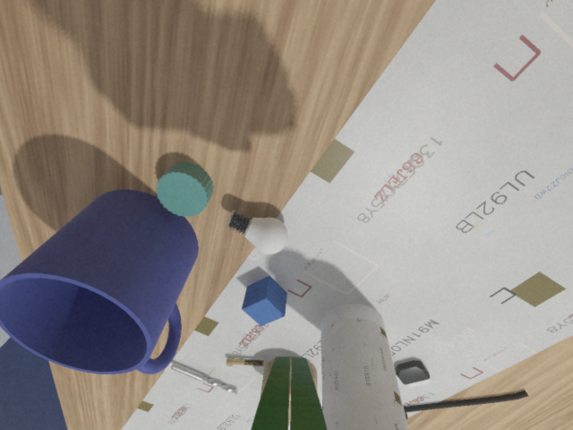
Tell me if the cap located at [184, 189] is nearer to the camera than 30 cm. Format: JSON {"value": true}
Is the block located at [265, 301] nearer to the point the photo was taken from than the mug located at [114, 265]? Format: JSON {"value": false}
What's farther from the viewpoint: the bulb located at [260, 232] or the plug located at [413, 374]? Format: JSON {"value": "plug"}
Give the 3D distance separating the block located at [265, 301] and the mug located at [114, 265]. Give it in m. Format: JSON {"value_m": 0.109}
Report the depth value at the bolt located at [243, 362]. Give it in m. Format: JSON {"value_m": 0.310}
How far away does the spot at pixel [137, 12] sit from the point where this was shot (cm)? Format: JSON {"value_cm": 15.5}
